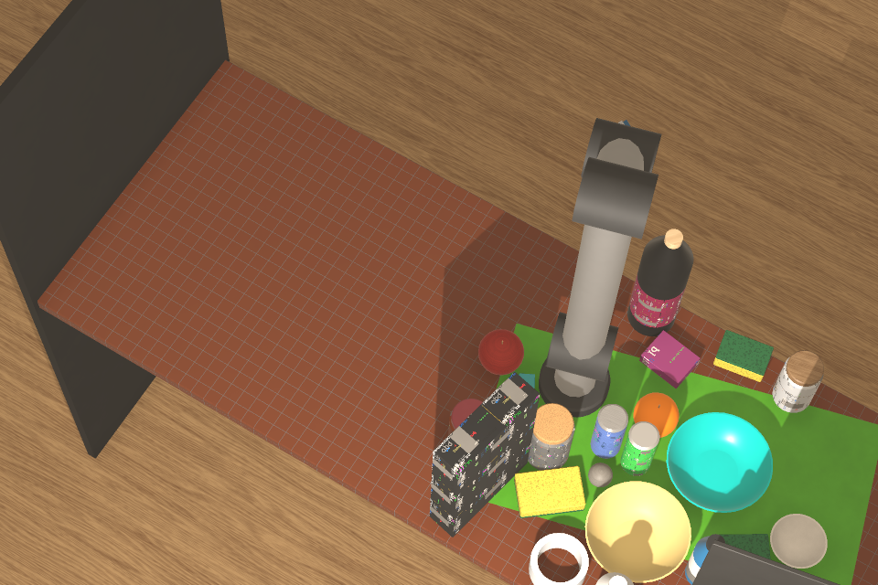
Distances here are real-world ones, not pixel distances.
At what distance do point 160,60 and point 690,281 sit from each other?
1507 millimetres

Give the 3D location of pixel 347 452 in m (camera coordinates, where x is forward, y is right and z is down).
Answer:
(3.323, -0.160, 0.281)

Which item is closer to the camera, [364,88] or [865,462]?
[865,462]

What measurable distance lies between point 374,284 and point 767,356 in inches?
28.49

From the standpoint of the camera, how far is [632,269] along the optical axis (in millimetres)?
4377

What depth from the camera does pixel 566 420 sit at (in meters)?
3.21

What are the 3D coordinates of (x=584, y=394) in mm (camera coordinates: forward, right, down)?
(3339, 258, 180)

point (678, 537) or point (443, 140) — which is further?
point (443, 140)

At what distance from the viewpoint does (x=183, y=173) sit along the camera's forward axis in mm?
3557

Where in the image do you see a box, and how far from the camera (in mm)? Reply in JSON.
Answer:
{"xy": [669, 359], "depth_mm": 3383}

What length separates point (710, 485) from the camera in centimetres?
330.6

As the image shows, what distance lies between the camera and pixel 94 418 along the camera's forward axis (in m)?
4.01

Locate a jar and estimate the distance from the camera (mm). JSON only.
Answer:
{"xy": [551, 437], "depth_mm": 3191}

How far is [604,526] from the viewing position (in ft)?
10.70

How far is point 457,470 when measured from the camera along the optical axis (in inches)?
116.98

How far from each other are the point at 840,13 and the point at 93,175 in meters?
2.14

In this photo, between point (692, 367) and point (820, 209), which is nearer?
point (692, 367)

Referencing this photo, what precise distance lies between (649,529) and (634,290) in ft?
1.39

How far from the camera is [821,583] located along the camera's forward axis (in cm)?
278.9
